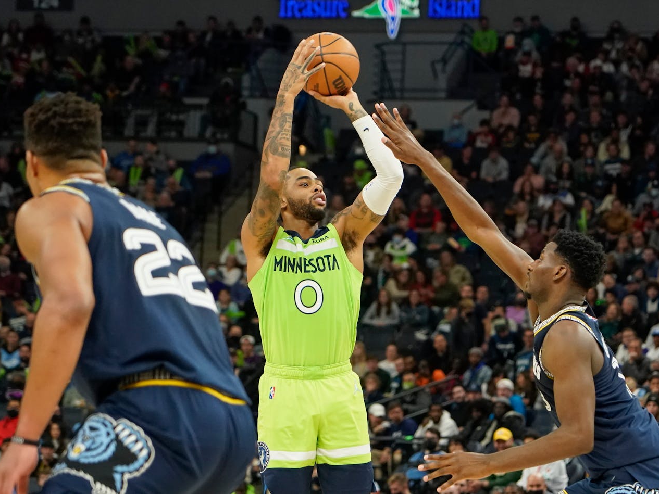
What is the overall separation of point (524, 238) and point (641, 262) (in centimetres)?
192

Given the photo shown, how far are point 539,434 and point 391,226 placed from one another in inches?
237

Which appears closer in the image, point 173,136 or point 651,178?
point 651,178

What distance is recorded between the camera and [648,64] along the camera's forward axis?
70.4 feet

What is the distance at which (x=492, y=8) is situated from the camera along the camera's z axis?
23.9 m

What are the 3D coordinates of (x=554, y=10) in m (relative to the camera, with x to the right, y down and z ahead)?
(5.31, -5.59, 23.84)

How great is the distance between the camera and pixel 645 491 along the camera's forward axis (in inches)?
186

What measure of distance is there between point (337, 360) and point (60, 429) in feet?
26.6

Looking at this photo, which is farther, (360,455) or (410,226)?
(410,226)

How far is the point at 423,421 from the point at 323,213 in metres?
6.98

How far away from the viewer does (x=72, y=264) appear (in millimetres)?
3110

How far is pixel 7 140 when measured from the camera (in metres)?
22.0

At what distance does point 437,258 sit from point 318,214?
11.0 meters

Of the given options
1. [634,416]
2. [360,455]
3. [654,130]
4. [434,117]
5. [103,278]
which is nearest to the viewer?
[103,278]

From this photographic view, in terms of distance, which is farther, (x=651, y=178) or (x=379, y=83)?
(x=379, y=83)

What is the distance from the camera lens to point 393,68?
79.3 feet

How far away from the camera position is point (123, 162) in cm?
2068

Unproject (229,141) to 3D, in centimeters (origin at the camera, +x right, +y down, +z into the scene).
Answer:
(-217, -228, 2180)

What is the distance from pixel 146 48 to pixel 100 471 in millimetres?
22061

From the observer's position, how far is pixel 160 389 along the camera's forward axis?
3293 mm

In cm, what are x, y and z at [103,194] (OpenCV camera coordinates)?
(-76, -18, 340)

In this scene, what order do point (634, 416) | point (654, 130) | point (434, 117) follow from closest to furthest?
point (634, 416) → point (654, 130) → point (434, 117)

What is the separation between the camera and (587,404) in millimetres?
4583
